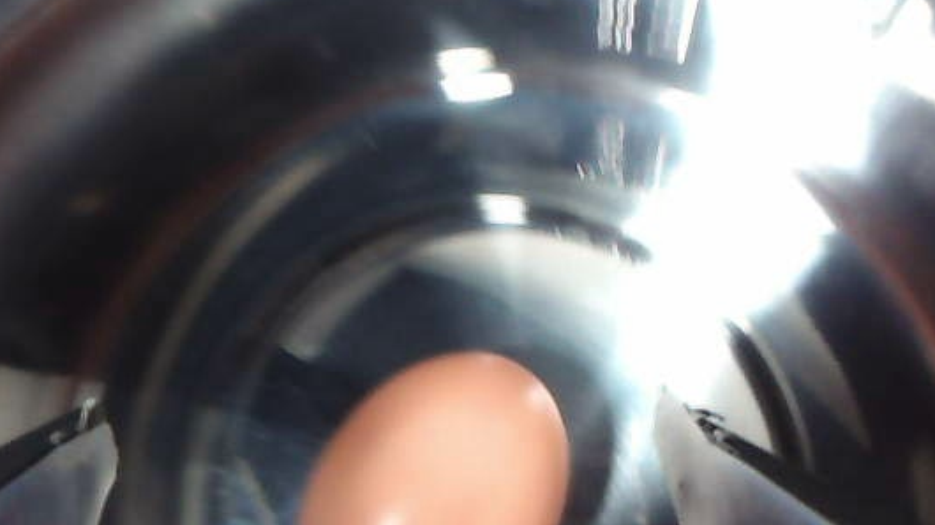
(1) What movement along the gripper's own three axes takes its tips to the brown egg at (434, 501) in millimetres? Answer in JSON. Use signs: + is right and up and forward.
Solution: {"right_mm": 7, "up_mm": -7, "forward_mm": -11}
